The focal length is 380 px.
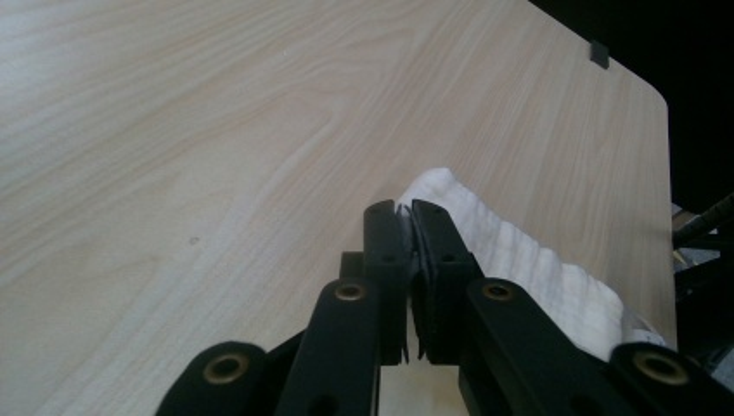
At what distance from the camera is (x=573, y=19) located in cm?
64.8

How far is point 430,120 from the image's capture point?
0.24 m

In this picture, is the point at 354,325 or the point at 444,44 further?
the point at 444,44

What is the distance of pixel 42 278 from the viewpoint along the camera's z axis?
12.5cm

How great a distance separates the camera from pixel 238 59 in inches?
8.18

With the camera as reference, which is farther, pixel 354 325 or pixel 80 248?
pixel 80 248

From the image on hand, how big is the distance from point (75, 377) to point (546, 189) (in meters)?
0.25

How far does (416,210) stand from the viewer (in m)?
0.10

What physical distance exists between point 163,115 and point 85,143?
3.3 cm

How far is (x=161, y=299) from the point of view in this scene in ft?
0.44

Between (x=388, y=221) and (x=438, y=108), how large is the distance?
170 mm

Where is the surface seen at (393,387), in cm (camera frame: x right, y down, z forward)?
(1.0, 6.9, 14.4)

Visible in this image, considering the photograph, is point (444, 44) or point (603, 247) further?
point (444, 44)

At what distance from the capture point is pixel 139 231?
14.3cm

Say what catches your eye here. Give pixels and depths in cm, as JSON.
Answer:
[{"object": "ribbed cloth", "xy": [520, 260], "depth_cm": 18.6}]

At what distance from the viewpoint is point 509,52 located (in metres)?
0.32

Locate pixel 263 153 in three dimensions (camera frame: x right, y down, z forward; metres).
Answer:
(-0.050, -0.026, 0.181)

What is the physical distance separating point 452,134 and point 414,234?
0.16 metres
